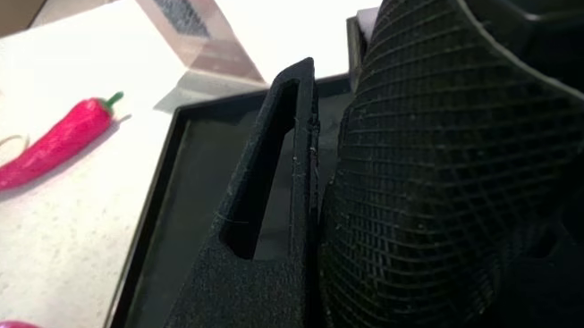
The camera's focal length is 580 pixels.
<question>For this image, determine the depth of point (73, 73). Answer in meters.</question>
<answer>Approximately 0.627 meters.</answer>
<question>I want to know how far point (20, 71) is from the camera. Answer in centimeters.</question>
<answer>Approximately 67.6 centimeters.</answer>
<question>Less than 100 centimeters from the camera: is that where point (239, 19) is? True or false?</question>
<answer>True.</answer>
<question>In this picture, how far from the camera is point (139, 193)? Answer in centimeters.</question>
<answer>Approximately 47.2 centimeters.</answer>
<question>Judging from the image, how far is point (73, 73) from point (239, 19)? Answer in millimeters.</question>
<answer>Approximately 195 millimeters.</answer>
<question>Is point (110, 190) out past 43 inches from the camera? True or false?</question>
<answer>False.</answer>
